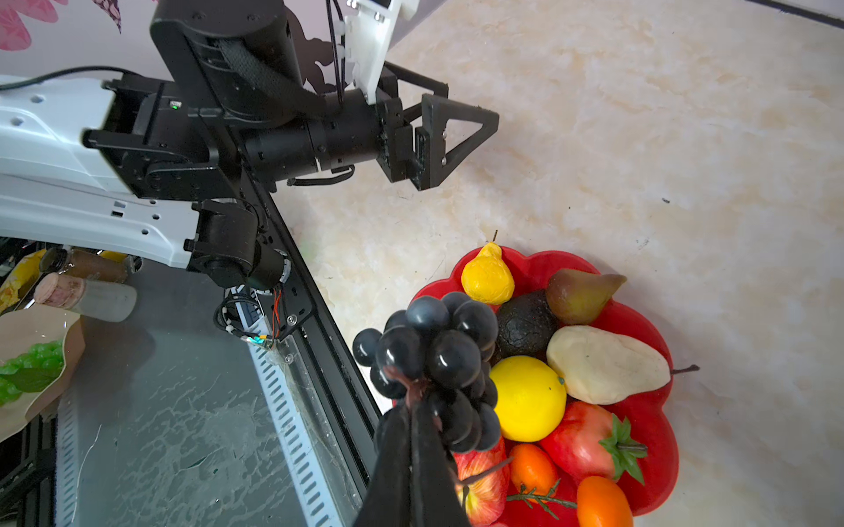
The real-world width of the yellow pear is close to two inches.
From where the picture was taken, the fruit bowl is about ten inches away.
